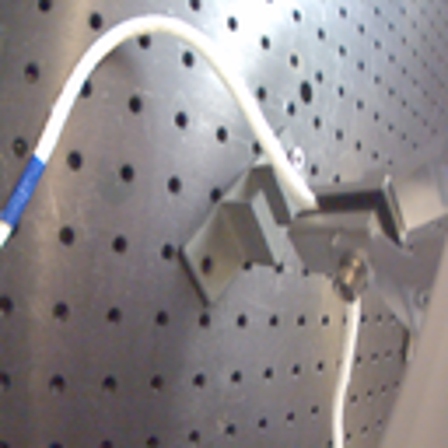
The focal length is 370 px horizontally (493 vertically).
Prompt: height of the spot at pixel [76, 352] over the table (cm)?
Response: ~0.0cm

